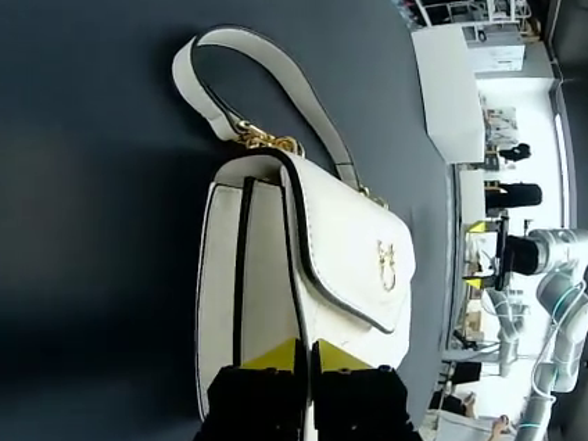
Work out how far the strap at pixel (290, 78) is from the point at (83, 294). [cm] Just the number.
18.6
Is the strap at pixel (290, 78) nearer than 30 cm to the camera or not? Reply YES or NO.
YES
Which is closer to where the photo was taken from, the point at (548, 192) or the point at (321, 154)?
point at (321, 154)
